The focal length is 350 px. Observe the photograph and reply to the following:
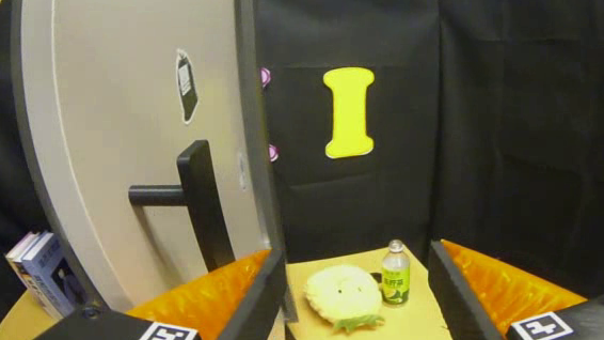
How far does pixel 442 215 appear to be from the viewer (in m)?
1.215

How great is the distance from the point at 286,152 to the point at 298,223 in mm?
289

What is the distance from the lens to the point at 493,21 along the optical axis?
2.689 feet

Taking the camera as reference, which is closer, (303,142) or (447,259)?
(447,259)

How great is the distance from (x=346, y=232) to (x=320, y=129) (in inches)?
17.28

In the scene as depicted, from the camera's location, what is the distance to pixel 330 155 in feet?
3.581

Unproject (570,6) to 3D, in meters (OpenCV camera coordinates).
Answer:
(0.634, -0.412, 0.559)

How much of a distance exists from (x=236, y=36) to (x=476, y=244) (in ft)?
3.664

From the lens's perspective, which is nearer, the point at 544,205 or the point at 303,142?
the point at 544,205

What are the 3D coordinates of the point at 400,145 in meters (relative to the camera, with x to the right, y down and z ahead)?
(0.328, -0.086, 1.135)

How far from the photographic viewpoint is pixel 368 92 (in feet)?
3.417

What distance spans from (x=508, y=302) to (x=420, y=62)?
109.6 cm

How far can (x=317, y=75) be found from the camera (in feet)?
3.243

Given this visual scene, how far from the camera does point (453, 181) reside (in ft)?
3.756

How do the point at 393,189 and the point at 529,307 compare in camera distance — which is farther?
the point at 393,189

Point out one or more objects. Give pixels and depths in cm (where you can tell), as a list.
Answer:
- green label (395, 280): 70.9 cm
- fluffy yellow shoe (344, 296): 70.4 cm
- shoe cabinet door (129, 55)

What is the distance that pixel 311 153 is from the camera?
107.6 centimetres

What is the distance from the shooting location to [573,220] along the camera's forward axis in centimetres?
71.2
